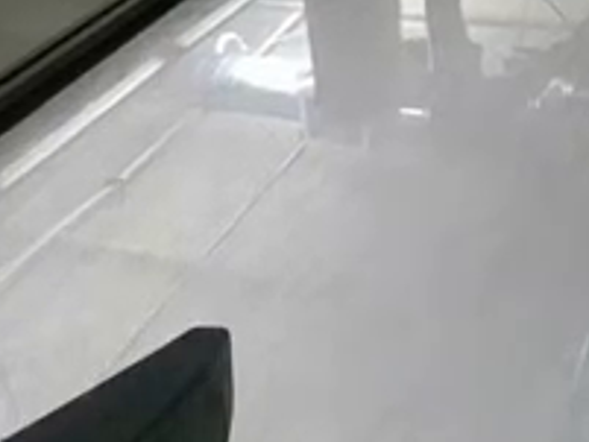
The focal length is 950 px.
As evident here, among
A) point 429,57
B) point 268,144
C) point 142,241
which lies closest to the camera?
point 142,241

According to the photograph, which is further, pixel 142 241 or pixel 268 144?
pixel 268 144

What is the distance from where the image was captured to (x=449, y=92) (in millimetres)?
433

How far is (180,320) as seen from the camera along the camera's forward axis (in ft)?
1.069

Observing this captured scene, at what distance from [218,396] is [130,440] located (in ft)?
0.075

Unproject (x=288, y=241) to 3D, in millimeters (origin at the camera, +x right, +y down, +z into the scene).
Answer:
(-1, 8, 355)

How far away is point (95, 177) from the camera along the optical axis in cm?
41.4

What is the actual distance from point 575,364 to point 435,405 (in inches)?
1.79

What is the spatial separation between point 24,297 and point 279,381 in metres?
0.108

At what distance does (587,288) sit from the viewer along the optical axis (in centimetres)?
30.9

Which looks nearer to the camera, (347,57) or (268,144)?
(268,144)

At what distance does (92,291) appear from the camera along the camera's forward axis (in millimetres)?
346

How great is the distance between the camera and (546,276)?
31.7 cm

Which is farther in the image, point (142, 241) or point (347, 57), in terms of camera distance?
point (347, 57)

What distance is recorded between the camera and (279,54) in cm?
49.4

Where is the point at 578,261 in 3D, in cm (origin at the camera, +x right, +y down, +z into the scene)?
(9.9, 1.4, 32.1)

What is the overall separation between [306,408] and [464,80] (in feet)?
0.700

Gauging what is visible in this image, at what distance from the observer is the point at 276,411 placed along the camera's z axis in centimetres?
28.6

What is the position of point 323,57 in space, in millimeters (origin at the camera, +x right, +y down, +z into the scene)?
(16, -84, 484)

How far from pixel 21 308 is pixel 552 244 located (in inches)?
7.42

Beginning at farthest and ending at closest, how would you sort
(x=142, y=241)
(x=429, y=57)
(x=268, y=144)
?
1. (x=429, y=57)
2. (x=268, y=144)
3. (x=142, y=241)

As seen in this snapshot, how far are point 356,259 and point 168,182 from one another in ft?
0.327

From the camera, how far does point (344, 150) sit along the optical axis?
403 millimetres
